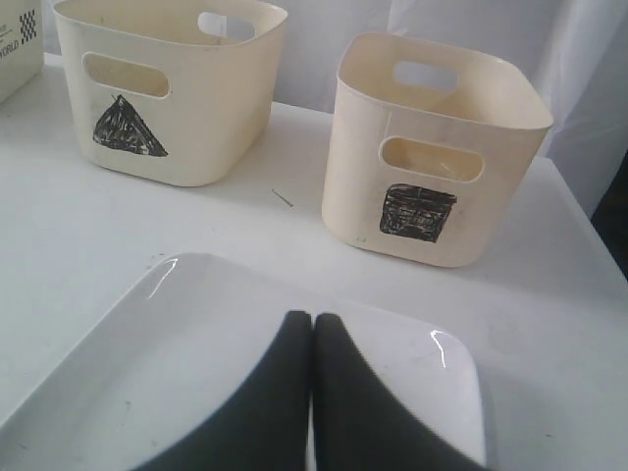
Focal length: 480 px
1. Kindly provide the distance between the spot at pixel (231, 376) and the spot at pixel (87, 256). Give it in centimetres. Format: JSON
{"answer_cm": 17}
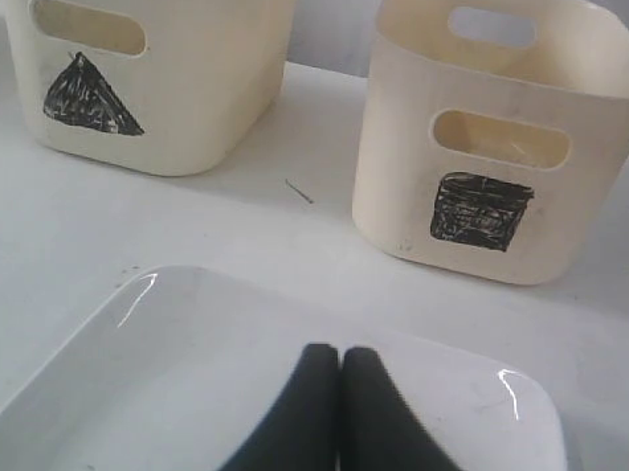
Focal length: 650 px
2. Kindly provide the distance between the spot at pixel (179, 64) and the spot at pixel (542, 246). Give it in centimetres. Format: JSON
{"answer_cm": 27}
